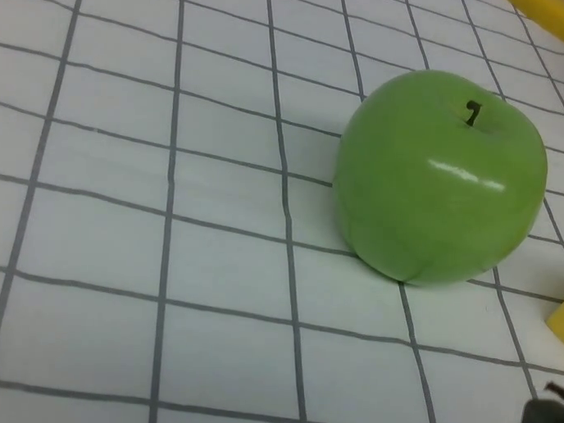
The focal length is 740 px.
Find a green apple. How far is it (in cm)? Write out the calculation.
Location: (440, 175)
Opposite edges: (342, 136), (530, 230)
Apparent size = sqrt((530 - 342)^2 + (230 - 136)^2) = 210 px
Real size ≈ 7.3 cm
Distance = focal length * real size / apparent size = 740 * 7.3 / 210 = 25.7 cm
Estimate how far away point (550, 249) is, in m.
0.340
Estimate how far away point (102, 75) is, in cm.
29.7
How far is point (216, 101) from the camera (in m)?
0.314
